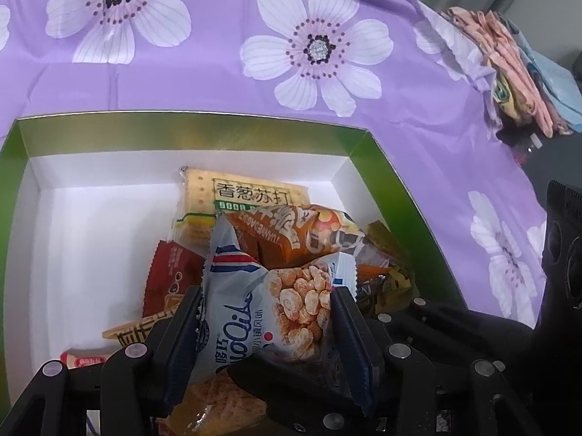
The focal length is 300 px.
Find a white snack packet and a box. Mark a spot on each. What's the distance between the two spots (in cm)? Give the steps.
White snack packet: at (254, 308), depth ≈ 9.5 cm
Box: at (84, 192), depth ≈ 19.0 cm
Gap across the image ≈ 14.0 cm
Depth gap = 19.0 - 9.5 = 9.5 cm
Distance = sqrt(gap across the image^2 + depth gap^2) = sqrt(14.0^2 + 9.5^2) = 16.9 cm
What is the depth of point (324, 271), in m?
0.115
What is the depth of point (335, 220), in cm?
15.9
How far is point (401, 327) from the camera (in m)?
0.121
